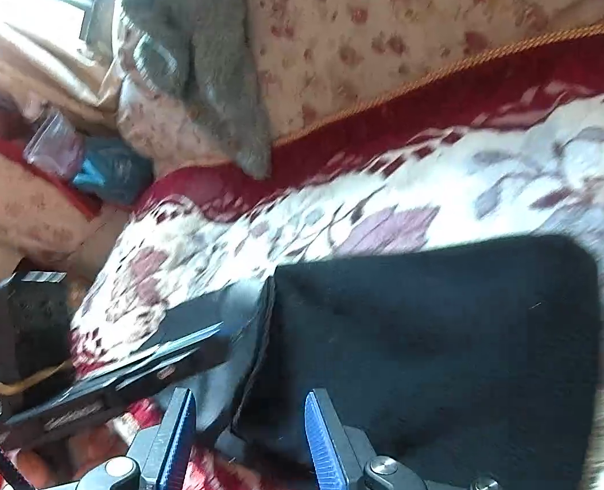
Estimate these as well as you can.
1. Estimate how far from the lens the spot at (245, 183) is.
About 0.632 m.
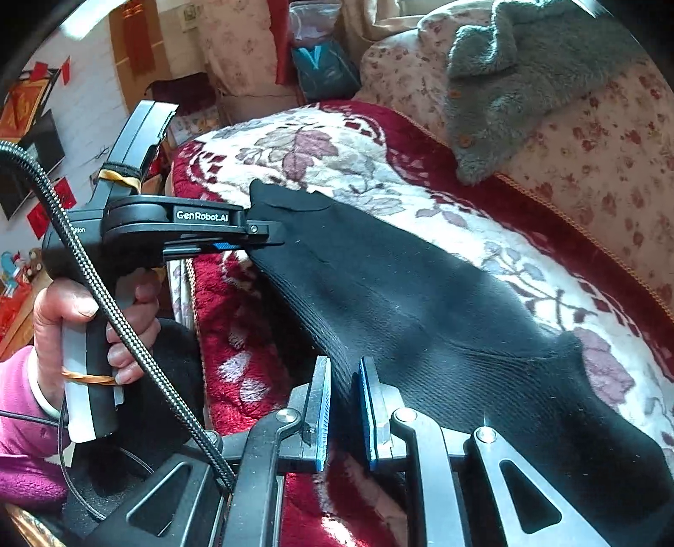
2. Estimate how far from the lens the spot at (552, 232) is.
About 0.289 m.
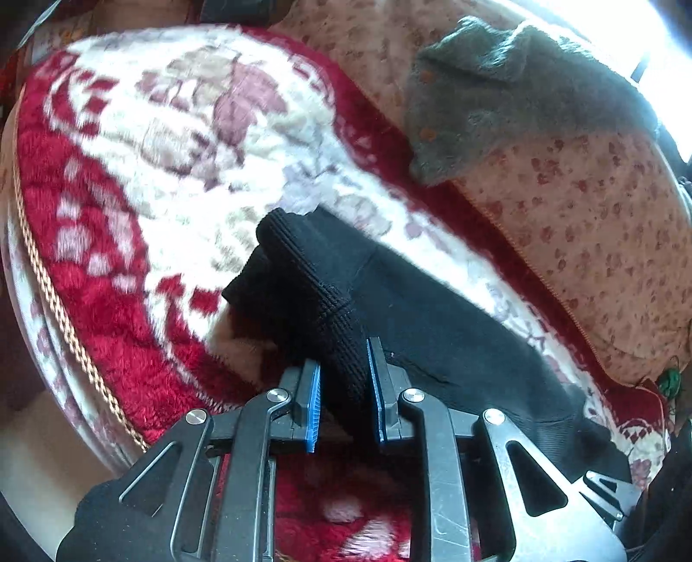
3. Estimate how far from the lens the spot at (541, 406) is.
About 0.160 m.
